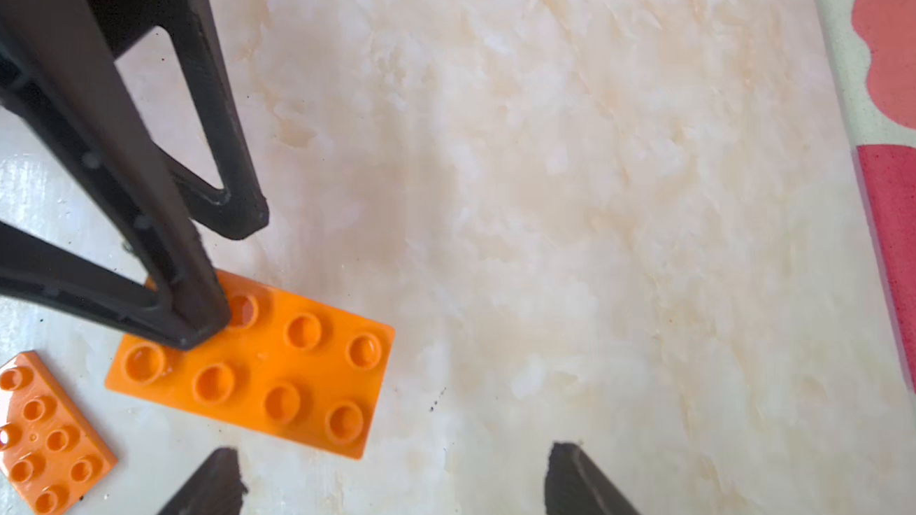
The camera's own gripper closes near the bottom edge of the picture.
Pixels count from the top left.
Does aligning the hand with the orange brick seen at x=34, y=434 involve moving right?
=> No.
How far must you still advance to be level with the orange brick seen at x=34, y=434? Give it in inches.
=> Approximately 3.2 in.
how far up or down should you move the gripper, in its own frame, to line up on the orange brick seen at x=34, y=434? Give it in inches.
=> 3.5 in down.
